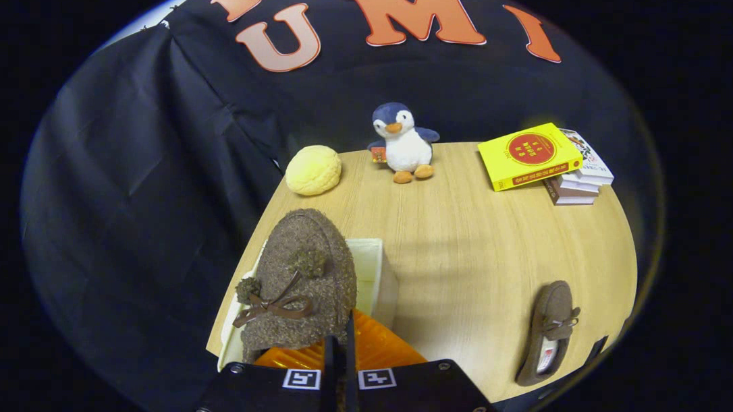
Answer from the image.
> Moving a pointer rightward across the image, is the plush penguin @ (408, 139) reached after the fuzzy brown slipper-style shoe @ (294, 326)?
Yes.
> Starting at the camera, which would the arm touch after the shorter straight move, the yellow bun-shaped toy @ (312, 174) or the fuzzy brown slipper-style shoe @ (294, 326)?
The fuzzy brown slipper-style shoe.
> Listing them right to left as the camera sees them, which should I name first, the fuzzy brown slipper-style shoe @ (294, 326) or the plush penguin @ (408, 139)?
The plush penguin.
